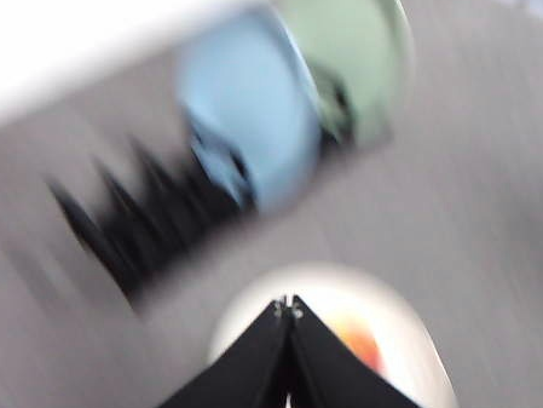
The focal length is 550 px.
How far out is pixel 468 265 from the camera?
56.9 centimetres

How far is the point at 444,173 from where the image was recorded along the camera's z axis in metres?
0.661

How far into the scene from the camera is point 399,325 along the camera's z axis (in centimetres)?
52.5

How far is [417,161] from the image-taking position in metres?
0.679

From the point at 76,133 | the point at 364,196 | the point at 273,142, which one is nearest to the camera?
the point at 273,142

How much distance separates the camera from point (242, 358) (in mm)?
98

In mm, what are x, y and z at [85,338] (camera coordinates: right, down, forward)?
(-179, 129, 535)

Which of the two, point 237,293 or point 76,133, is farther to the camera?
point 76,133

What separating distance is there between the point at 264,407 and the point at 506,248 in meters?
0.549

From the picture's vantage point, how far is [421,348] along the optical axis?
0.507 meters

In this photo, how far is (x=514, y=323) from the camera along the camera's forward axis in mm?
520

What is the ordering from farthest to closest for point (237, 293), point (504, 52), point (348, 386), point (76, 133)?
point (504, 52) > point (76, 133) > point (237, 293) > point (348, 386)

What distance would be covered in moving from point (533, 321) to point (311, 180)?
0.939 feet

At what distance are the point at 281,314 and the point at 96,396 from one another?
0.433 m

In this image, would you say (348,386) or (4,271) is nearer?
(348,386)

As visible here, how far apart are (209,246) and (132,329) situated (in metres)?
0.121

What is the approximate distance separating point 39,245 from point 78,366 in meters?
0.169

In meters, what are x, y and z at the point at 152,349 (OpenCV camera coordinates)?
(-0.112, 0.137, 0.523)

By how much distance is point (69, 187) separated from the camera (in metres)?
0.685

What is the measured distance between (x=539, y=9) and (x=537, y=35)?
8.0 centimetres

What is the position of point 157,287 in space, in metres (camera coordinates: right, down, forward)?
(-0.117, 0.086, 0.570)

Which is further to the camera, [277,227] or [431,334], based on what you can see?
[277,227]

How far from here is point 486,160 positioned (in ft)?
2.211
